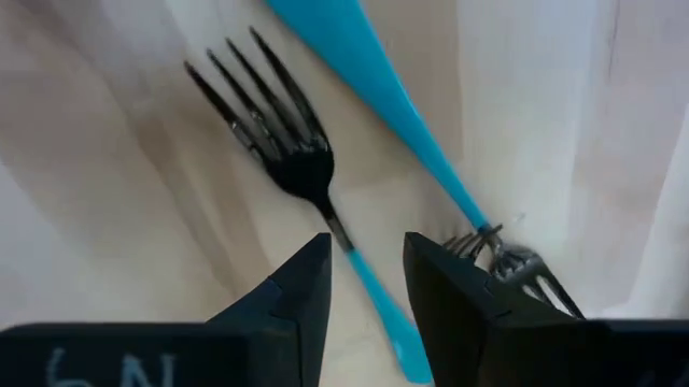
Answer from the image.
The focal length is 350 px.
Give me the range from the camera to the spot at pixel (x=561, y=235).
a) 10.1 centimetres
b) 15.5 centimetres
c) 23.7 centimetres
b
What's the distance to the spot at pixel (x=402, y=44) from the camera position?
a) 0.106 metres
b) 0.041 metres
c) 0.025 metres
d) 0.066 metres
a
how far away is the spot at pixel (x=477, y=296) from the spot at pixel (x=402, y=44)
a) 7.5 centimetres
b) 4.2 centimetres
a
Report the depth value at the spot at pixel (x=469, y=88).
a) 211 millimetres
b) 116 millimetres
b
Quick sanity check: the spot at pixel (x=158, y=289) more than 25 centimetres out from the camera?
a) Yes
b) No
b
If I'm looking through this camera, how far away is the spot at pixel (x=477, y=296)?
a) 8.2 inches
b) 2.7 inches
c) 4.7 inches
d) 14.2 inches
b
